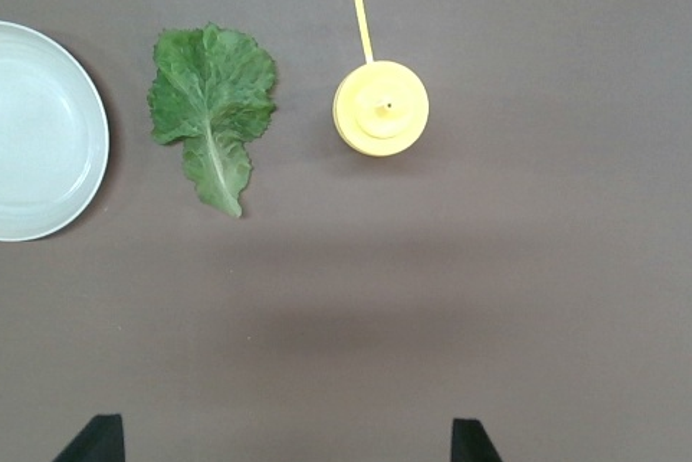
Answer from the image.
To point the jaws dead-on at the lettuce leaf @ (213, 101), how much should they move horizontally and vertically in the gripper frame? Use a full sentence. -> The planar move that aligns the end effector with the lettuce leaf @ (213, 101) is 0.092m left and 0.136m up.
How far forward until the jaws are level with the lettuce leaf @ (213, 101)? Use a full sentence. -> Measured along the approach axis, the fingertips are short of the lettuce leaf @ (213, 101) by 0.361m.
